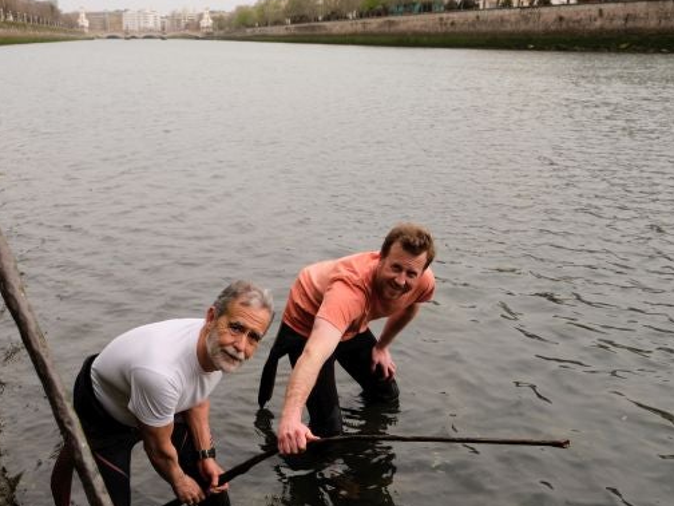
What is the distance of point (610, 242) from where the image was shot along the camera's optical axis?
1155 cm

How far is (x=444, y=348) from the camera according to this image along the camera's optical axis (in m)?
7.90

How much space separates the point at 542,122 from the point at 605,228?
38.2ft

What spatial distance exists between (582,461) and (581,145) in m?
15.0

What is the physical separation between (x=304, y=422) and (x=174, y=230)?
6.10 metres

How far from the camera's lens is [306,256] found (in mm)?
10656

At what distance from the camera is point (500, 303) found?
361 inches

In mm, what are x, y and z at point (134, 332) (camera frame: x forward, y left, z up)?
(3812, 1102, -433)

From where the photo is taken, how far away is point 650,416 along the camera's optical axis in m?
6.55

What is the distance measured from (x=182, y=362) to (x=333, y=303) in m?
1.27

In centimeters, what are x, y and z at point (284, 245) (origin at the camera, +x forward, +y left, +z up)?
(1113, 84, 11)

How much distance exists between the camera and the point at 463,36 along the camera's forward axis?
77697 mm

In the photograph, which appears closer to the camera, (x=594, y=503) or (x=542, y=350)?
(x=594, y=503)

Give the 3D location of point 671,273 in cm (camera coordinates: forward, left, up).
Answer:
(1018, -452, -29)

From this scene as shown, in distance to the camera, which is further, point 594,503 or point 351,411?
point 351,411

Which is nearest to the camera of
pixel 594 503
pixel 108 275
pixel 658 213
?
pixel 594 503

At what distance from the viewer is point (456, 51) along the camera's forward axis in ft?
232

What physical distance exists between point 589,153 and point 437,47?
62503mm

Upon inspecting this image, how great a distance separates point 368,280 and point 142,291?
16.0 ft

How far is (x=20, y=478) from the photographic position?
5.10 meters

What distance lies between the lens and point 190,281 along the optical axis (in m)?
9.41

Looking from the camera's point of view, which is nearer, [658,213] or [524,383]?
[524,383]

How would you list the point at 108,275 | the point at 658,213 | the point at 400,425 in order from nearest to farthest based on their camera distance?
the point at 400,425
the point at 108,275
the point at 658,213
